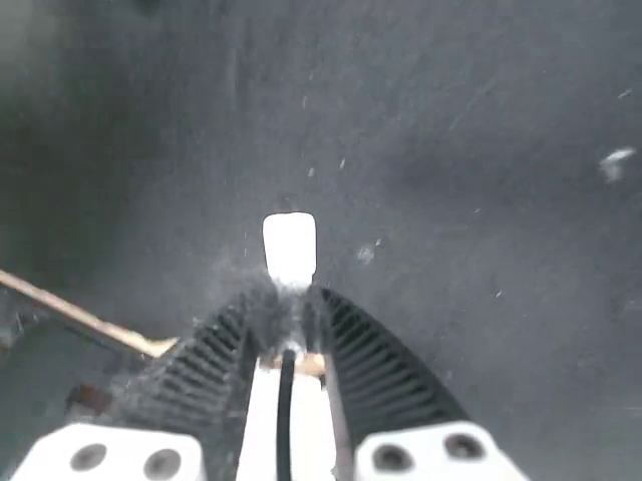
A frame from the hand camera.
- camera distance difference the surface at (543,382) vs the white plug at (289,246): 123 mm.
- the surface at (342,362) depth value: 99 mm.
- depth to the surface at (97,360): 242 mm.
